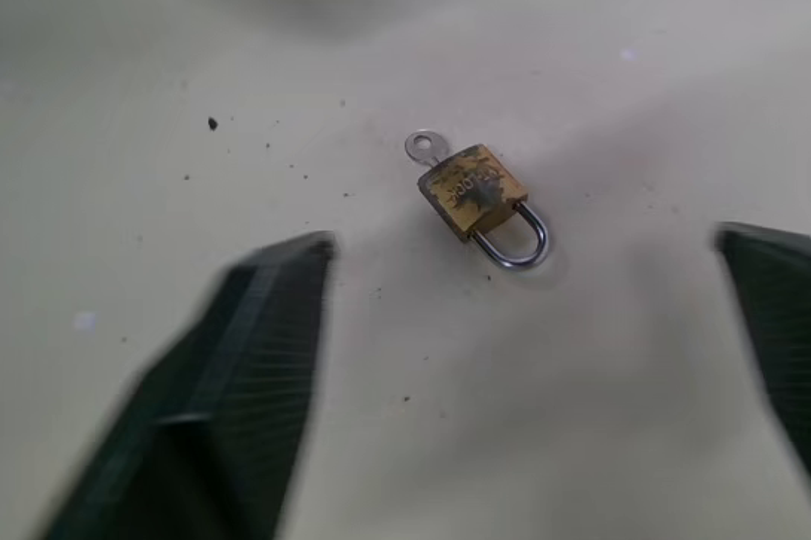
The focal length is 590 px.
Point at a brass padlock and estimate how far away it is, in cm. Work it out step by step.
Pixel: (467, 186)
Edge pixels: (448, 224), (506, 170)
Size in pixels = sqrt((506 - 448)^2 + (224 - 170)^2) = 79 px
Physical size ≈ 2.3 cm
Depth = focal length * physical size / size in pixels = 590 * 2.3 / 79 = 17.2 cm
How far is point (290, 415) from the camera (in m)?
0.077
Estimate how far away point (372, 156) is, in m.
0.182
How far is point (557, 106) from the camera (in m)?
0.195
